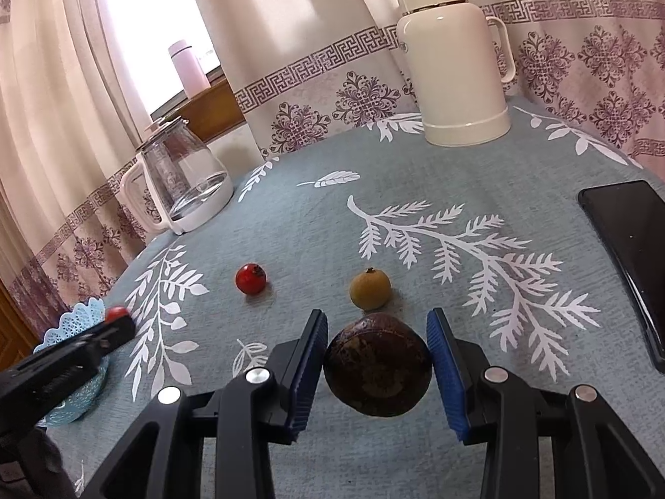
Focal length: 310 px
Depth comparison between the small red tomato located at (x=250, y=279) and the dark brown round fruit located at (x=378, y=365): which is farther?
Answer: the small red tomato
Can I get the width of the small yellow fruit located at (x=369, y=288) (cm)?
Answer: 2.9cm
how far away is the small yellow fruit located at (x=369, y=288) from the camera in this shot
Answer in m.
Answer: 0.202m
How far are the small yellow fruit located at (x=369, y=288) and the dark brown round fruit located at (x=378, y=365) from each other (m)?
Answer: 0.103m
